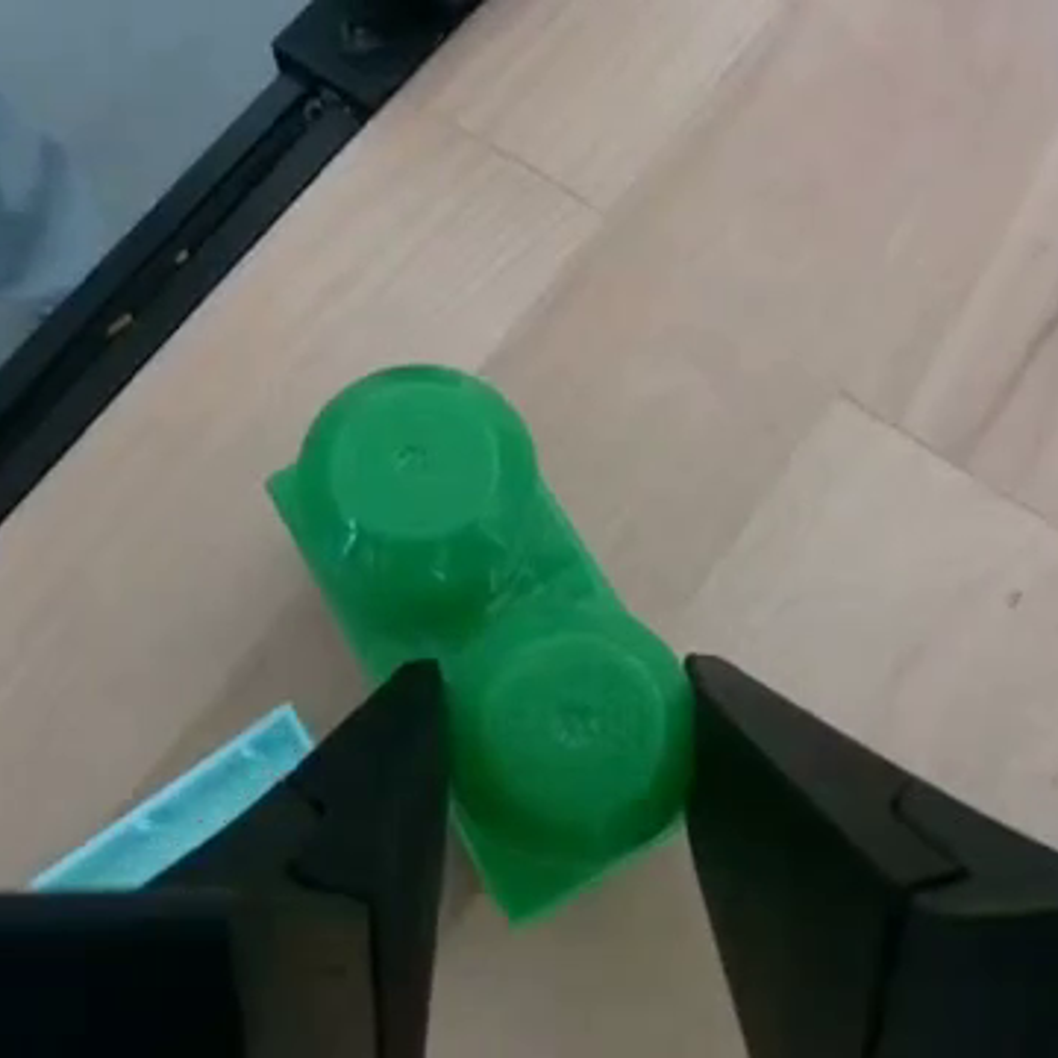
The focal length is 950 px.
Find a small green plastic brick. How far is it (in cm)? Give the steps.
Location: (451, 562)
Edges: (362, 380), (628, 857)
Size in the image = √((628 - 362)² + (857 - 380)²) = 546 px
True size ≈ 5.7 cm
Depth = focal length × true size / size in the image = 950 × 5.7 / 546 = 9.9 cm
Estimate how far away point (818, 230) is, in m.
0.153
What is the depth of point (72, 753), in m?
0.136
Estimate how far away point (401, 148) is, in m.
0.162
